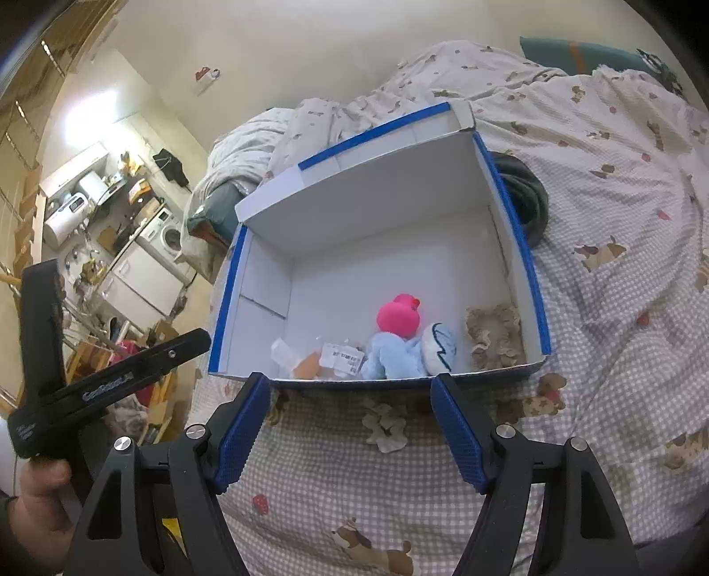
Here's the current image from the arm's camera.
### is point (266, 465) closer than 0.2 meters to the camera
No.

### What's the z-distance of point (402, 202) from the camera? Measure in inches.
12.6 inches.

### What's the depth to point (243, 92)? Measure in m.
1.213 meters.

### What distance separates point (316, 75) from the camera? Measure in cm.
117.4 centimeters.

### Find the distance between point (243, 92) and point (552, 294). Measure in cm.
188.2 centimeters.

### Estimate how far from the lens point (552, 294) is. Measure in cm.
24.3 centimeters.

